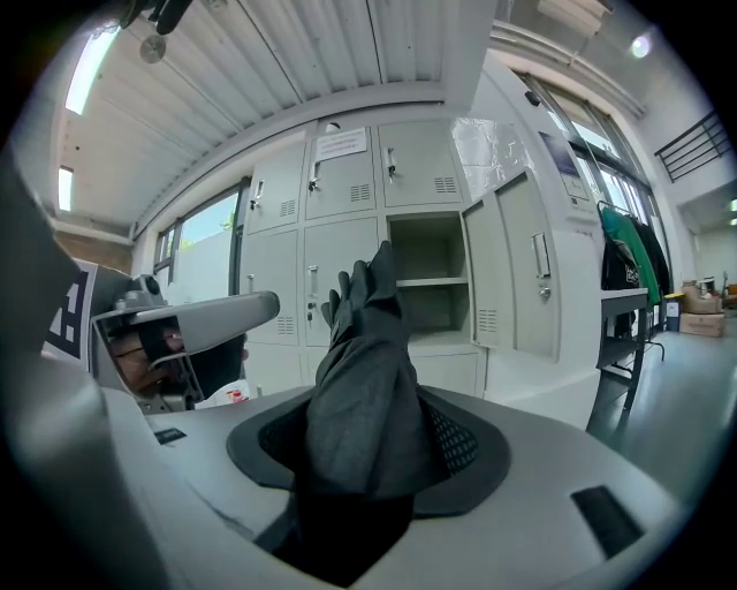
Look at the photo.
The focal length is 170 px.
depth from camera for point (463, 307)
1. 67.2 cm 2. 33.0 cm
1.
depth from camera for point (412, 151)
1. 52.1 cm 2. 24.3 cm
1.
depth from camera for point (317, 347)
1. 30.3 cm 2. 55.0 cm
2.
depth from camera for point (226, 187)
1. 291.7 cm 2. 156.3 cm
2.
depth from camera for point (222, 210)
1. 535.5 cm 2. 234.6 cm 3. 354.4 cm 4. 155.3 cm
4.
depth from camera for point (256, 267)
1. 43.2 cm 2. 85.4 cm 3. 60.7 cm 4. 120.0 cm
3.
